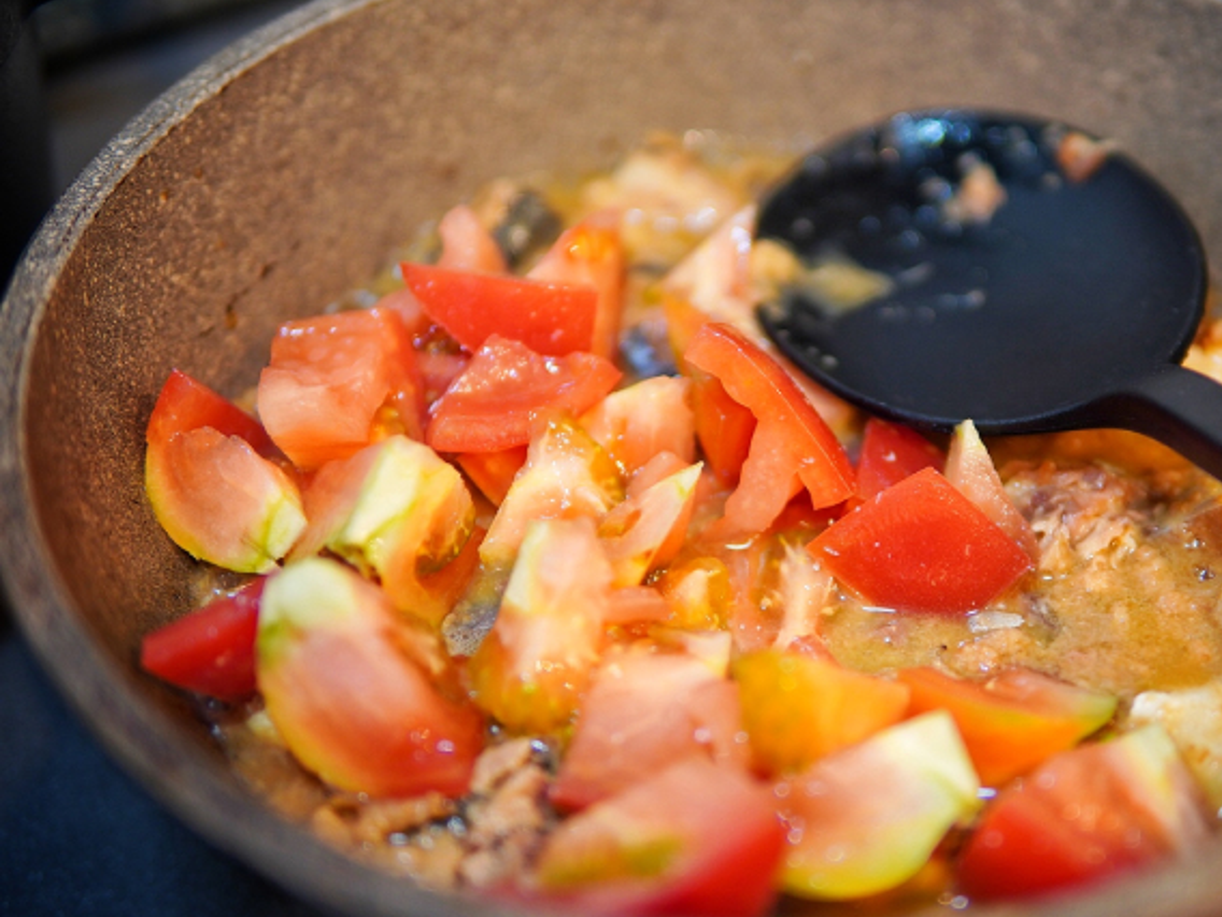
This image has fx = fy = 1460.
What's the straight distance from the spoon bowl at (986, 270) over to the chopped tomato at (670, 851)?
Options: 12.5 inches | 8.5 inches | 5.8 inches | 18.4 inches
5.8 inches
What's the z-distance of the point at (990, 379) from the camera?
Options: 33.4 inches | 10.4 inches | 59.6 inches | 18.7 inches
10.4 inches
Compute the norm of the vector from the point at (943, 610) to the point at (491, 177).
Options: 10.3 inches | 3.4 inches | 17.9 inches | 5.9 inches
5.9 inches
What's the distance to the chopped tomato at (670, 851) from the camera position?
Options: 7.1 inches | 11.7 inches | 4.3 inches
7.1 inches
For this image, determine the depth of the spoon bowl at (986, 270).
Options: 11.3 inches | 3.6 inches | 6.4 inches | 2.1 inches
11.3 inches
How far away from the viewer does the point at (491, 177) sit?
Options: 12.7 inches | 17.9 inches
12.7 inches
